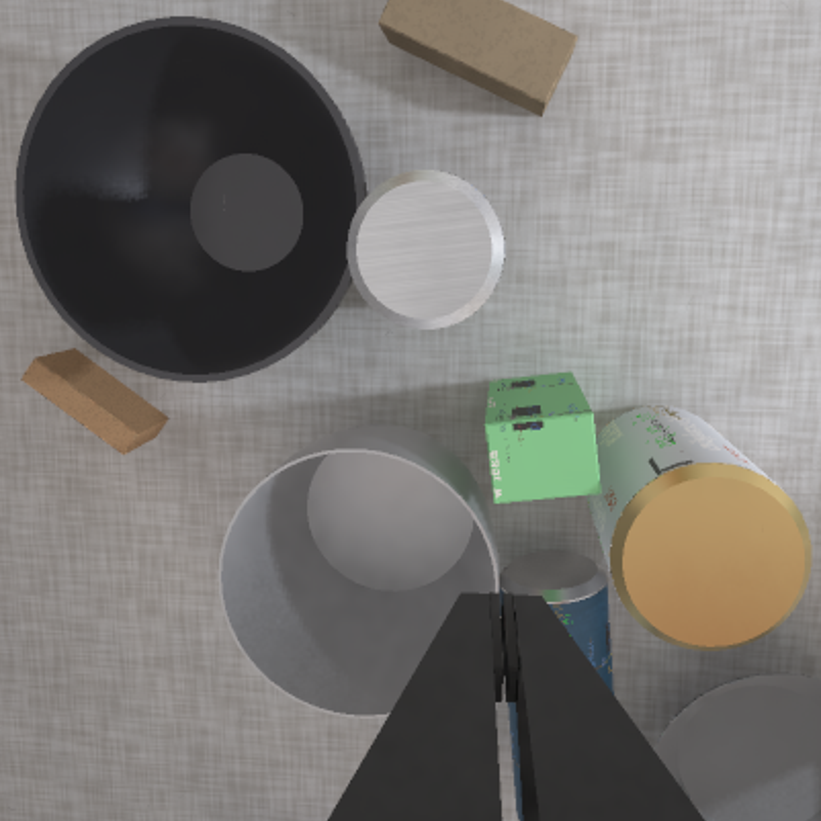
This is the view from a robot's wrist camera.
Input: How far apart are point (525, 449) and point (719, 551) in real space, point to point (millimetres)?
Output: 80
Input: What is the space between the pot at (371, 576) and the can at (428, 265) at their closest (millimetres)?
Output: 56
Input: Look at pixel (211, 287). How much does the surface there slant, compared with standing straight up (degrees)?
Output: 47
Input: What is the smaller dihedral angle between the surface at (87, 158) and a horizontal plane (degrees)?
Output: 65
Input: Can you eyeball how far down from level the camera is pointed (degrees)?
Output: 76
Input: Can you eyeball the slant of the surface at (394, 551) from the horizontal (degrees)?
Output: 0
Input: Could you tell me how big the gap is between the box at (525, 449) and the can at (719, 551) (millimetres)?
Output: 8
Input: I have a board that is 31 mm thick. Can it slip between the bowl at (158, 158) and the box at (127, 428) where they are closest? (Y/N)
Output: Y
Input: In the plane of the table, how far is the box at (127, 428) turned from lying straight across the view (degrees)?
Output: 36
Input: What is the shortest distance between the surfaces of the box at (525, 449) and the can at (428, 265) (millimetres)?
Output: 43
